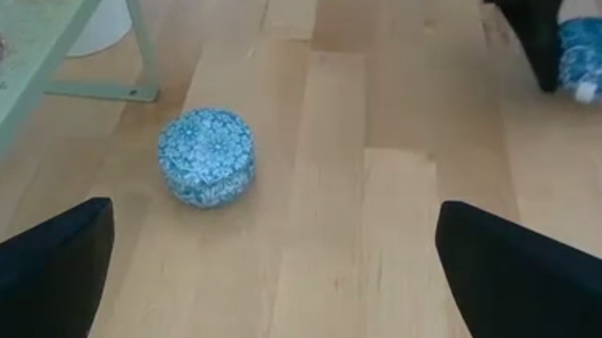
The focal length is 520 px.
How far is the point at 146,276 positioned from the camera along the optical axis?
0.31 meters

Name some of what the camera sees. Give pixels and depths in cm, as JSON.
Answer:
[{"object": "loose blue holder", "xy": [207, 156], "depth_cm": 31.4}]

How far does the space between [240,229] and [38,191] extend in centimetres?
14.9

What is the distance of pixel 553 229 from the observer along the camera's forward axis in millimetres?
334

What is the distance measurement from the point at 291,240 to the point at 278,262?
0.02 metres

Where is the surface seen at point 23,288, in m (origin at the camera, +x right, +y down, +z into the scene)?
(-0.038, 0.016, 0.066)

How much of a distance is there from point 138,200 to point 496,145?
24.7cm

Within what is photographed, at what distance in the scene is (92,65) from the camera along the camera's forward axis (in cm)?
42.2

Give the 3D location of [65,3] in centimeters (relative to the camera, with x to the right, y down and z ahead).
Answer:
(-12.6, -8.9, 25.5)

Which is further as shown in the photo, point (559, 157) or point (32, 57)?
point (559, 157)

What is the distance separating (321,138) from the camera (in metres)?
0.38

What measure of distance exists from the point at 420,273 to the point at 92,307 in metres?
0.25

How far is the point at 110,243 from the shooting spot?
0.339 ft

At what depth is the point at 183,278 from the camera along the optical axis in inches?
12.16

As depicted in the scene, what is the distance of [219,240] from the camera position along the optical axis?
325 millimetres

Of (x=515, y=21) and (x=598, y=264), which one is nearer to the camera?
(x=598, y=264)

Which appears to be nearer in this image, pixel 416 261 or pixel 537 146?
pixel 416 261

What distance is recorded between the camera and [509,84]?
1.337 ft
